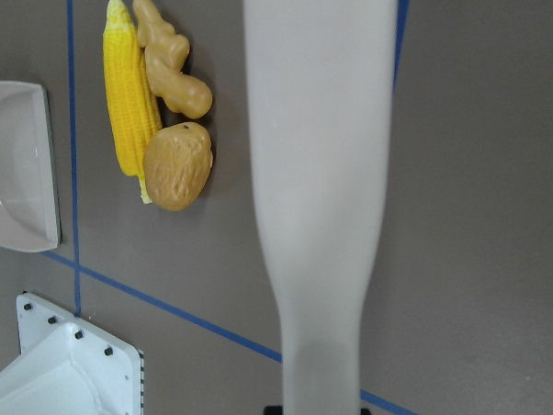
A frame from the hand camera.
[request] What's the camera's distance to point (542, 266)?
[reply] 30.6 centimetres
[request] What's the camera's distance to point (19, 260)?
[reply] 67.5 centimetres
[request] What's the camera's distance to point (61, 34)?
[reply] 51.4 centimetres
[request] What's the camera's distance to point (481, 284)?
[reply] 33.0 centimetres
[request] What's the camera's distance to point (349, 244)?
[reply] 15.8 centimetres
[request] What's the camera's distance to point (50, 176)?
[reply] 57.8 centimetres
